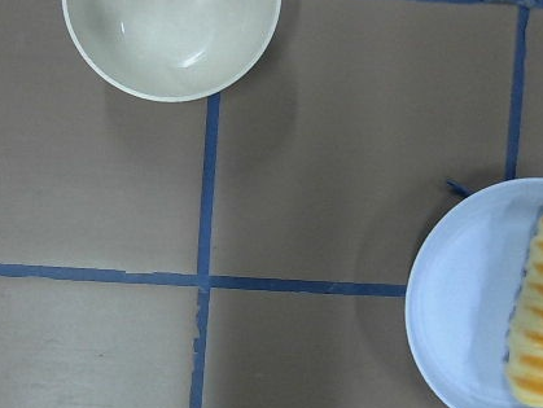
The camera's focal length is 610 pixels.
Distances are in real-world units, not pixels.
**Kindly provide the distance between the spot at pixel (377, 84) and the spot at pixel (481, 178).**
0.112 m

**Does the gap between the lens and the spot at pixel (377, 84) exceed 0.2 m? Answer yes or no.**
yes

**If I'm looking through this camera, how far away is the spot at pixel (541, 238)?**
0.474 m

**Depth of the spot at pixel (228, 307) from the viewer?**
0.480 m

